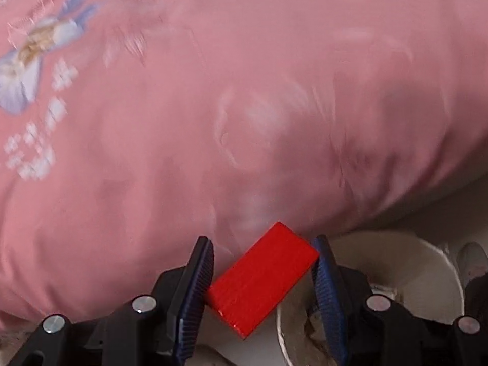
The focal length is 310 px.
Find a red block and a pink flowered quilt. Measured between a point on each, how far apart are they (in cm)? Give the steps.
Red block: pixel (254, 286), depth ≈ 9.6 cm
Pink flowered quilt: pixel (234, 46), depth ≈ 18.6 cm
Offset in the image plane ≈ 11.7 cm
Depth offset = 18.6 − 9.6 = 9.0 cm
Straight-line distance = √(offset in the image plane² + depth offset²) = √(11.7² + 9.0²) = 14.8 cm
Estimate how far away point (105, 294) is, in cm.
17.1
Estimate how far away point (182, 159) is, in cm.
16.3
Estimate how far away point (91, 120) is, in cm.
18.5
